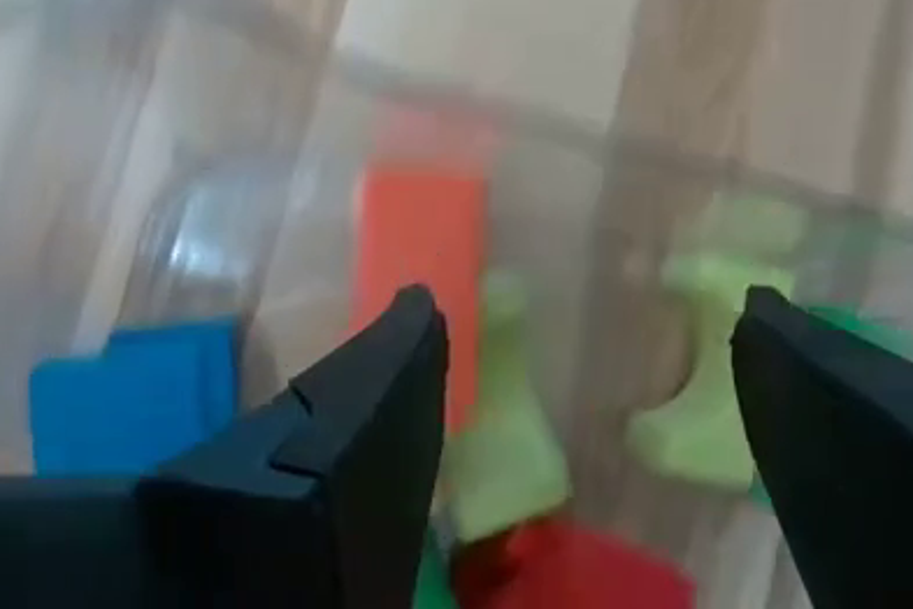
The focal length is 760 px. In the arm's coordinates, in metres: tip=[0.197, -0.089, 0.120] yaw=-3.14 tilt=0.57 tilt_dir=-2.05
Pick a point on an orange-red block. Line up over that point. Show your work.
Orange-red block: at (421, 247)
Where the gripper would land: (440, 319)
Gap right in the image ≈ -0.011 m
Gap up in the image ≈ 0.018 m
Image right, in the arm's axes = (cos(yaw), sin(yaw)) = (cos(-3.14), sin(-3.14)) = (-1.000, -0.002)
Image up, in the arm's axes = (-sin(yaw), cos(yaw)) = (0.002, -1.000)
Move = gap right × image right + gap up × image up = -0.011 × (-1.000, -0.002) + 0.018 × (0.002, -1.000) = (0.011, -0.018) m
Goal = tip + move = (0.197, -0.089) + (0.011, -0.018) = (0.208, -0.107) m
Length of the move = √(0.011² + (-0.018)²) = 0.021 m
Already lined up (within 0.02 m)? 0.021 ≥ 0.02, so no
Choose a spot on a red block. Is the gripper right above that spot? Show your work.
Red block: at (570, 565)
Where the gripper would land: (440, 319)
Gap right in the image ≈ 0.028 m
Gap up in the image ≈ -0.062 m
Image right, in the arm's axes = (cos(yaw), sin(yaw)) = (cos(-3.14), sin(-3.14)) = (-1.000, -0.002)
Image up, in the arm's axes = (-sin(yaw), cos(yaw)) = (0.002, -1.000)
Move = gap right × image right + gap up × image up = 0.028 × (-1.000, -0.002) + (-0.062) × (0.002, -1.000) = (-0.028, 0.062) m
Goal = tip + move = (0.197, -0.089) + (-0.028, 0.062) = (0.169, -0.027) m
Length of the move = √((-0.028)² + 0.062²) = 0.068 m
Lined up (within 0.02 m)? 0.068 ≥ 0.02, so no
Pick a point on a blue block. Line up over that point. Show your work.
Blue block: at (131, 400)
Where the gripper would land: (440, 319)
Gap right in the image ≈ -0.079 m
Gap up in the image ≈ -0.020 m
Image right, in the arm's axes = (cos(yaw), sin(yaw)) = (cos(-3.14), sin(-3.14)) = (-1.000, -0.002)
Image up, in the arm's axes = (-sin(yaw), cos(yaw)) = (0.002, -1.000)
Move = gap right × image right + gap up × image up = -0.079 × (-1.000, -0.002) + (-0.020) × (0.002, -1.000) = (0.079, 0.020) m
Goal = tip + move = (0.197, -0.089) + (0.079, 0.020) = (0.276, -0.069) m
Length of the move = √(0.079² + 0.020²) = 0.081 m
Already lined up (within 0.02 m)? 0.081 ≥ 0.02, so no
